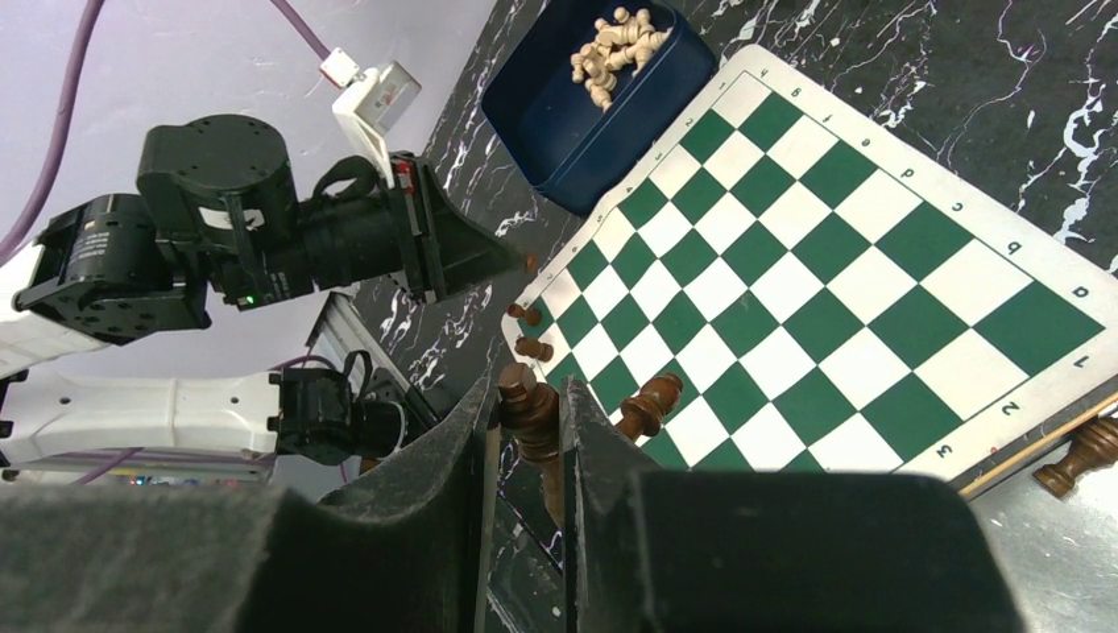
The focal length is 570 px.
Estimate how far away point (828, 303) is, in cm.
36.1
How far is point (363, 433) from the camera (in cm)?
58.6
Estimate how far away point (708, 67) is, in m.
0.468
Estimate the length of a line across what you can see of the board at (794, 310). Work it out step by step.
Actual size: about 33.7 cm
Endpoints: (612, 191), (1002, 446)
Size in pixels = sqrt((1002 - 612)^2 + (446 - 191)^2) = 466 px
